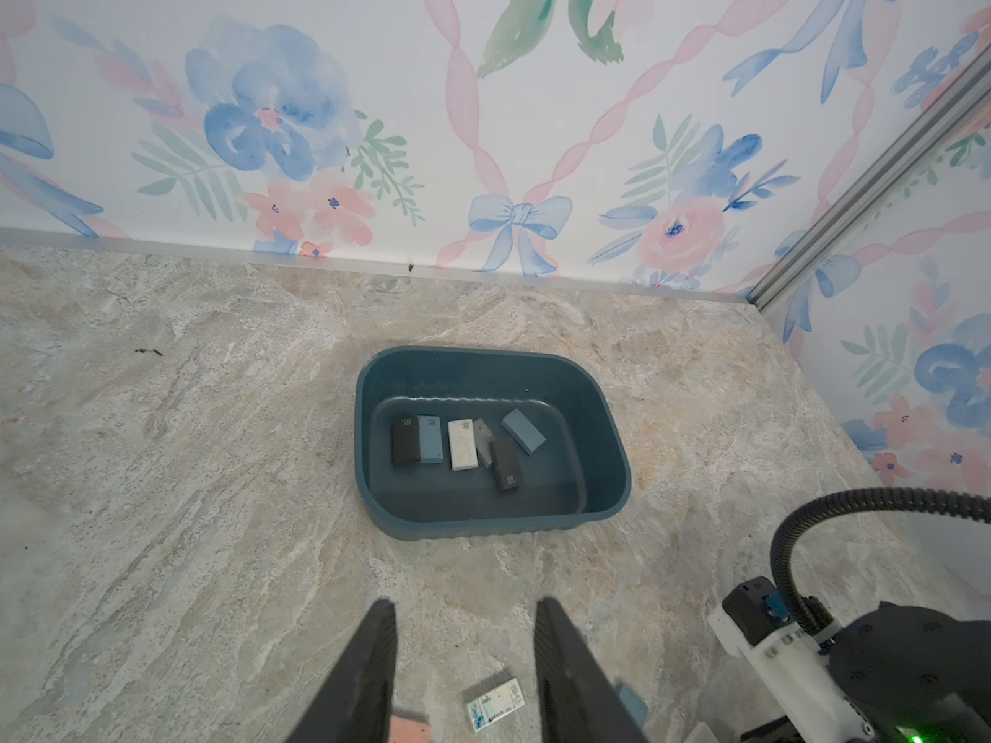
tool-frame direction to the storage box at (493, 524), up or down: down
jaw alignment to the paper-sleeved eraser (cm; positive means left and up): (-1.8, -24.4)
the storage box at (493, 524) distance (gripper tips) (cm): 22.8
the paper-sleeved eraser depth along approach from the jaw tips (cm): 10.6
